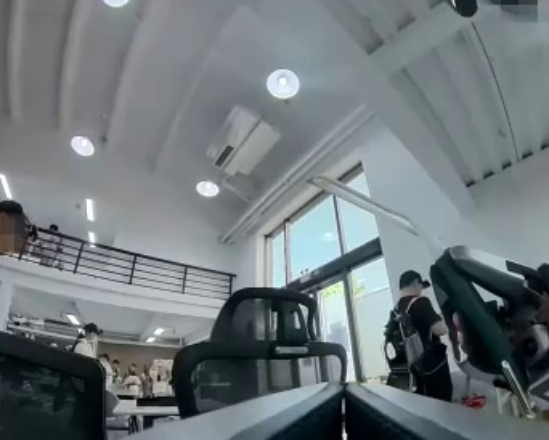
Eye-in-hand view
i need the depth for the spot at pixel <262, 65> 4.208 meters
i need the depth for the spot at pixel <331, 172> 4.753 meters
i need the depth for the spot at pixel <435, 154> 1.698 meters
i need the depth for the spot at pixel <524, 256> 1.586 meters
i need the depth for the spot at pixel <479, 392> 1.151 meters
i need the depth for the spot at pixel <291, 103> 4.696 meters
